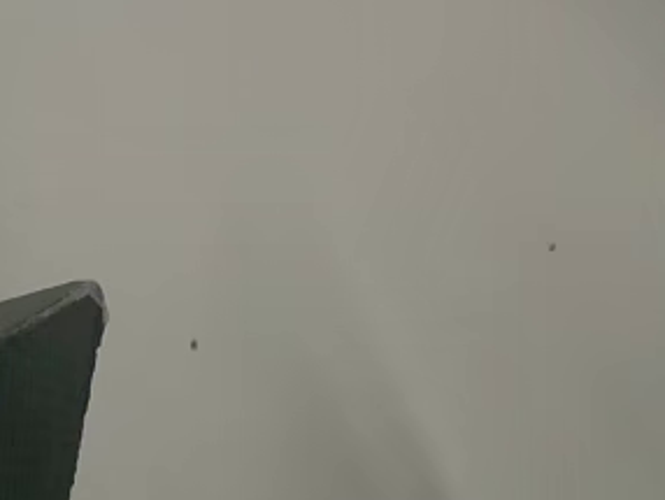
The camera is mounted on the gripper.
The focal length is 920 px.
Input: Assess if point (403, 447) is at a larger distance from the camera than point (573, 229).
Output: No.
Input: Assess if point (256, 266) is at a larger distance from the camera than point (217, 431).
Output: Yes.
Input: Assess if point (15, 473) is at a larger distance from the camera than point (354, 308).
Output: No.
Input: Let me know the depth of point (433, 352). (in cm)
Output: ~16.7 centimetres.
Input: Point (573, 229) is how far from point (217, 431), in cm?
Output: ~9.1 centimetres.
